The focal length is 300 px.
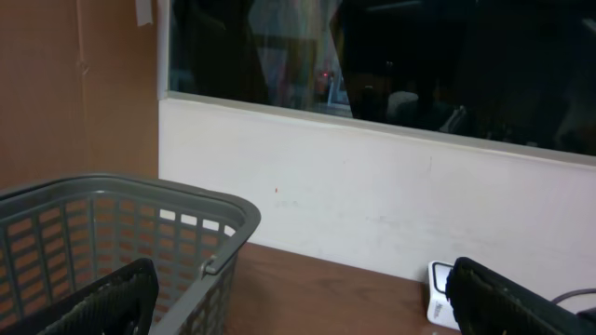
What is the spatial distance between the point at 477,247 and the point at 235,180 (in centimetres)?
62.9

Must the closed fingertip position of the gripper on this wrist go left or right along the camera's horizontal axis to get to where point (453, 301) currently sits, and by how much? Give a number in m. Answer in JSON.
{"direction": "right", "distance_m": 0.046}

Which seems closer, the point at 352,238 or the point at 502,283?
the point at 502,283

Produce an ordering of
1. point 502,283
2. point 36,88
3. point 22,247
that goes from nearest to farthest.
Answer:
point 502,283 → point 22,247 → point 36,88

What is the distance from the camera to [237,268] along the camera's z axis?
731 mm

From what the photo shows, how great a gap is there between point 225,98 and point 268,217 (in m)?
0.34

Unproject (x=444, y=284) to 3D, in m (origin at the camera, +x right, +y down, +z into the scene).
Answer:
(0.310, 0.250, 0.647)

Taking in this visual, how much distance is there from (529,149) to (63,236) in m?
0.91

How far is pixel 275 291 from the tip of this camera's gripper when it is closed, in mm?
625

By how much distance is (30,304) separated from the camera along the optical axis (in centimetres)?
40.3

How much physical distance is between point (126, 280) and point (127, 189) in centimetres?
43.6

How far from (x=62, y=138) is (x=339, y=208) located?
23.75 inches

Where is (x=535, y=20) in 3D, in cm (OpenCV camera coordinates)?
(49.0, -30.7, 62.3)

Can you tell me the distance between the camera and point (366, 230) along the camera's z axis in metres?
0.77

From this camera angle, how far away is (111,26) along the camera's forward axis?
608 mm

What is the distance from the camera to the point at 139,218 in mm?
468

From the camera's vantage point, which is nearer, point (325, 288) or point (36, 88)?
point (36, 88)

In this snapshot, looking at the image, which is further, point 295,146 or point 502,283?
point 295,146

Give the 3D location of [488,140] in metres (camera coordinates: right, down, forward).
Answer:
(0.435, -0.063, 0.696)

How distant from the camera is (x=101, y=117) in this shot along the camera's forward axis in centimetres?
62.8

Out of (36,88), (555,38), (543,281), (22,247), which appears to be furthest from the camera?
(543,281)

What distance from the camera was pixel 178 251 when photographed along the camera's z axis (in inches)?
18.26

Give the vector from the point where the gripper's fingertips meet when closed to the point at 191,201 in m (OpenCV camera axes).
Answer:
(-0.160, 0.015, 0.349)

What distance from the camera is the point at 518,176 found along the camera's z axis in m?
0.67

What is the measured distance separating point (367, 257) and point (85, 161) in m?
0.68

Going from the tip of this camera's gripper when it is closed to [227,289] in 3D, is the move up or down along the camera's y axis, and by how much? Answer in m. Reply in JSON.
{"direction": "down", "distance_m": 0.123}

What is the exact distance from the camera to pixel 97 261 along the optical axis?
0.48 m
